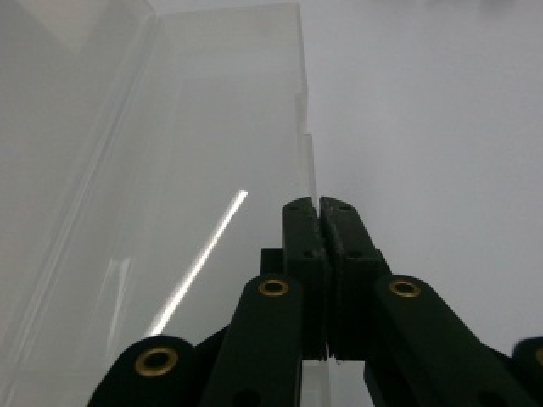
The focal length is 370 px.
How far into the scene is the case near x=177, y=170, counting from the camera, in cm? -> Estimated at 21.2 centimeters.
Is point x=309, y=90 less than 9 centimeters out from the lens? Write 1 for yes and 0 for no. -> 0
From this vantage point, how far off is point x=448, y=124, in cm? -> Roughly 19.5 centimeters.
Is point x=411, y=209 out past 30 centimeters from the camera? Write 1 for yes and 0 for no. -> 0
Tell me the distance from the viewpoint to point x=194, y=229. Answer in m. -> Approximately 0.190 meters.
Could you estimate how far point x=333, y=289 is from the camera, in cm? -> 8.0 centimeters or so.
